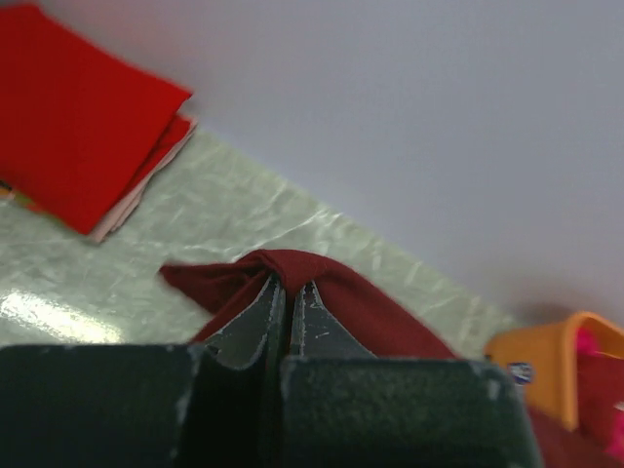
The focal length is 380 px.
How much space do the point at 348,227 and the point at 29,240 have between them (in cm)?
43.1

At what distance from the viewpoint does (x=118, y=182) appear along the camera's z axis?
423 mm

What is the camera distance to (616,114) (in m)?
0.360

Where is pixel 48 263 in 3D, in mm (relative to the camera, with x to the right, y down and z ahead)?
(-291, 30, 419)

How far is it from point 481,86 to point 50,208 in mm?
460

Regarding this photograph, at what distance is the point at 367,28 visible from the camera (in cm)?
36.6

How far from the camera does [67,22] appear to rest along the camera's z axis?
474 millimetres

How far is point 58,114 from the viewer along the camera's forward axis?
16.14 inches

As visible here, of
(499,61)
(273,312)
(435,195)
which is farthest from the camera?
(435,195)

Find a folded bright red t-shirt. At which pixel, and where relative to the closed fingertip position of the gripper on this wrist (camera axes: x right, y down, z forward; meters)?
(73, 112), offset (-0.257, -0.155, 0.269)

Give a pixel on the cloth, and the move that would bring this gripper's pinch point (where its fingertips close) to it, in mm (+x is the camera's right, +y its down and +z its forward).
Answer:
(322, 278), offset (11, 1, 23)

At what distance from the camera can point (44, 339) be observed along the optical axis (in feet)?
1.305

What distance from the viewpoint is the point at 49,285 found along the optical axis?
414 millimetres

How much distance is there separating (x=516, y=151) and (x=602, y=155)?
8.2 cm

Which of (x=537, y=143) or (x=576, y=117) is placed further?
(x=537, y=143)

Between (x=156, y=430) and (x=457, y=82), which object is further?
(x=457, y=82)

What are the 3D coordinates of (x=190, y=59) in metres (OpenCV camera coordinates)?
(-0.148, -0.217, 0.466)

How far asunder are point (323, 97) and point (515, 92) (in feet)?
0.671

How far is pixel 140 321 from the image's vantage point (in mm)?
447
